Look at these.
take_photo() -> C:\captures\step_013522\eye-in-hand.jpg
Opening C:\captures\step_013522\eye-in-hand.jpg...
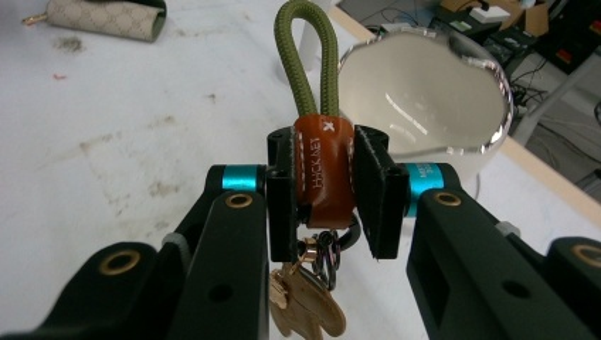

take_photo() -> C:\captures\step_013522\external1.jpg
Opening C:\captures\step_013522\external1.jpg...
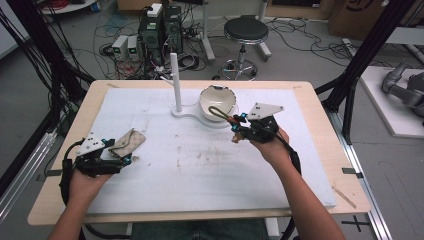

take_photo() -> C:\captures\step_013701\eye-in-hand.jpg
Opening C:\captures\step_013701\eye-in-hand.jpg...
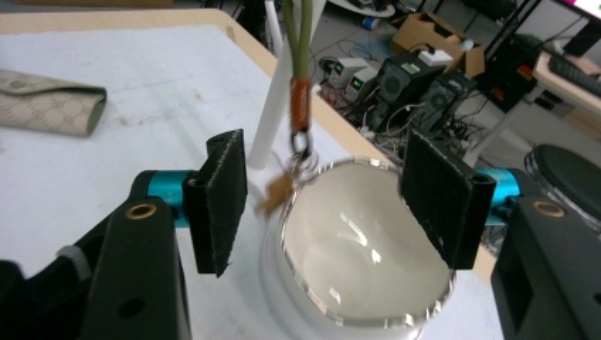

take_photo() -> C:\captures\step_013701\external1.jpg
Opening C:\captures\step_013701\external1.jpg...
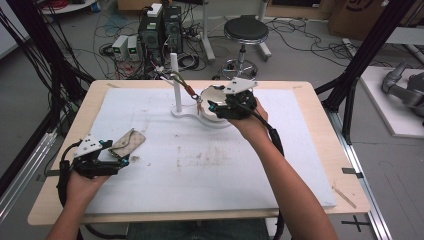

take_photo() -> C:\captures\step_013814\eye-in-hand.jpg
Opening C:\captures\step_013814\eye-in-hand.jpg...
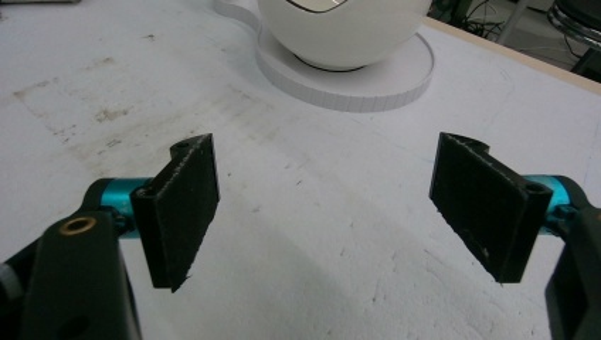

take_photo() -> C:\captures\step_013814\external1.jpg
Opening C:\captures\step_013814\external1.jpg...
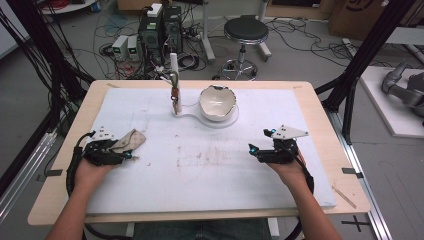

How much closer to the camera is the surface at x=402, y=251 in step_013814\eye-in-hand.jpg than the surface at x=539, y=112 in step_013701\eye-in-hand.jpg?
68.1 inches

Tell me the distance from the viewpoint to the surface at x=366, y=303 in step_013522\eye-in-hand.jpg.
8.2 inches

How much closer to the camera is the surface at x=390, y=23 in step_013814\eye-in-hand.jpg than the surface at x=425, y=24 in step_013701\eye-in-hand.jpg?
78.0 inches

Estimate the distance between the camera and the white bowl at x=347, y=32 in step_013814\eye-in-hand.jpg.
8.0 inches

